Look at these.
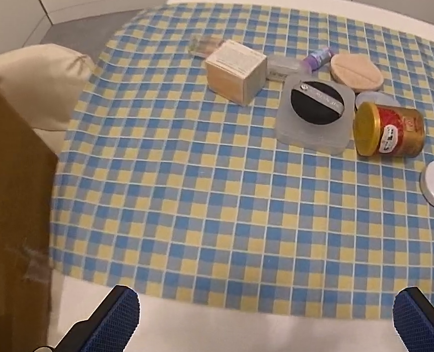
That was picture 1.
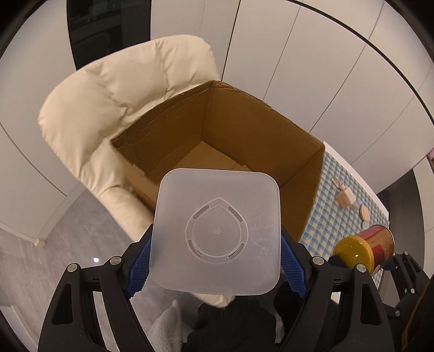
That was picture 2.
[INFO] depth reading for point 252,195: 0.099 m
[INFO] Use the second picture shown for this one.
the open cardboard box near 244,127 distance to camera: 0.390 m
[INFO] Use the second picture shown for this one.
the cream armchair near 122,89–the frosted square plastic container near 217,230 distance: 0.379 m
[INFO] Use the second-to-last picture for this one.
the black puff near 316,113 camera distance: 0.286 m
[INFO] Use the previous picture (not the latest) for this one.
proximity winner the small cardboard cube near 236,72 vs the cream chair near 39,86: the small cardboard cube
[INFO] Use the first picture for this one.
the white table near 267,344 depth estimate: 0.239 m
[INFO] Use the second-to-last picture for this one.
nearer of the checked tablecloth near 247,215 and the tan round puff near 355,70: the checked tablecloth
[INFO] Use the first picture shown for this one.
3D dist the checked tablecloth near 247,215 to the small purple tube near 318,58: 0.215 m
